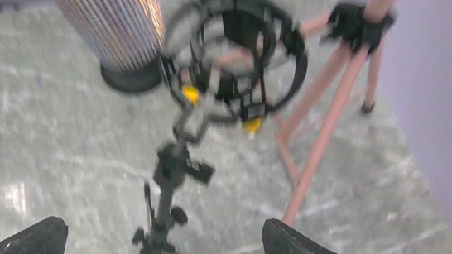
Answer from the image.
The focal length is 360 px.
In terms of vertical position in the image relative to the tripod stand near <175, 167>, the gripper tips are further down.
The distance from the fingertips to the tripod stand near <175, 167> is 0.073 meters.
